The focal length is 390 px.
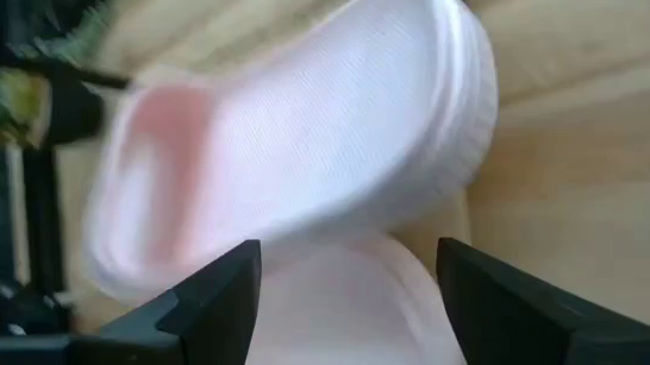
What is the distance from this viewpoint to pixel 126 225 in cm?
20.0

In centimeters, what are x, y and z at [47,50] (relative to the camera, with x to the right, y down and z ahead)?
(-33.0, -15.7, 45.0)

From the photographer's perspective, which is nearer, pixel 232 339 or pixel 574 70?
pixel 232 339

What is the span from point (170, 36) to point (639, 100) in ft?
1.125

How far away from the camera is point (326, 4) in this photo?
0.243m

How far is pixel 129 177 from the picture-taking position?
0.203 meters

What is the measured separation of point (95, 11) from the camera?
0.418 meters

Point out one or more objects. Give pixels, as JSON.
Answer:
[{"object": "pink slide", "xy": [310, 163]}]

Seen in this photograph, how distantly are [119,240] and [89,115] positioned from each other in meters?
0.274

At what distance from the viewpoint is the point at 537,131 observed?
6.84 inches

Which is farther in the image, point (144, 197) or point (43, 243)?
point (43, 243)

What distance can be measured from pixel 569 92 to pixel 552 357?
0.468 ft

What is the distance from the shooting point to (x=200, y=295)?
0.069m

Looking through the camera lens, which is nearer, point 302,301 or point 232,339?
point 232,339

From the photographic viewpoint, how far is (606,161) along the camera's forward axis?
0.521 ft

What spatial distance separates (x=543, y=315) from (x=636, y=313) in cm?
12.7

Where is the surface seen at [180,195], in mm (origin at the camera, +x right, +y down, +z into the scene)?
(-80, 7, 212)

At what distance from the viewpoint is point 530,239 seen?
174 millimetres
